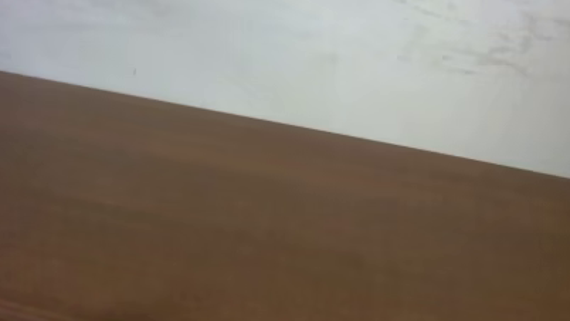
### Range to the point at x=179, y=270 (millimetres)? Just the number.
365

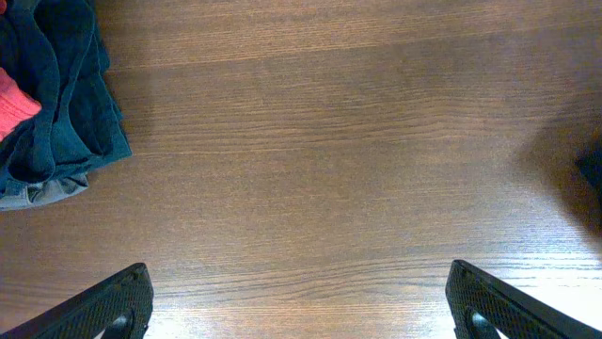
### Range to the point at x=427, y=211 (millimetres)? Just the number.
333

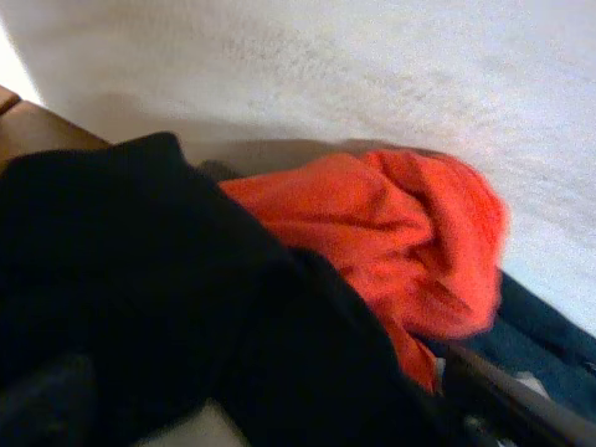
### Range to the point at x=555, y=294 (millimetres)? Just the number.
207

